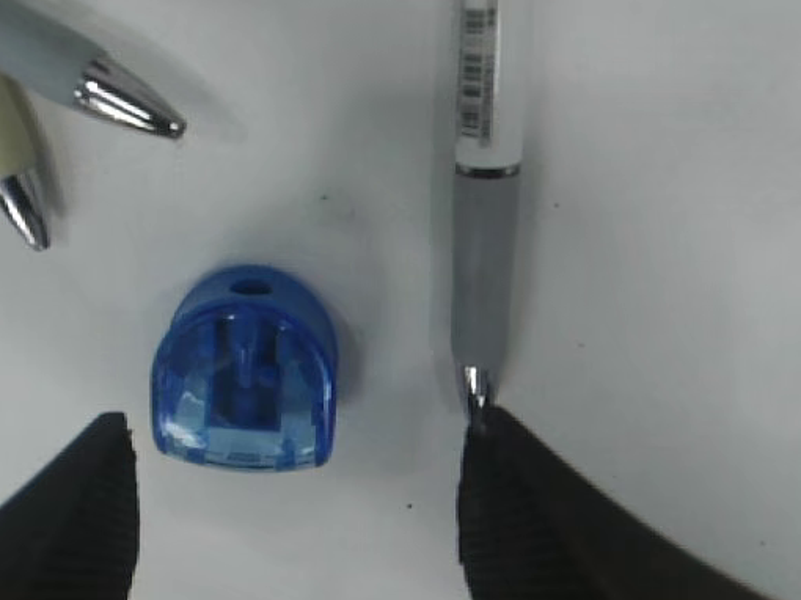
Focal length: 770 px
Operator: Grasp planning: width of the pencil sharpener? I need it in mm.
Robot: approximately 36 millimetres
Operator: How far is the pencil sharpener from where the picture was taken? I need it in mm.
Robot: approximately 147 millimetres
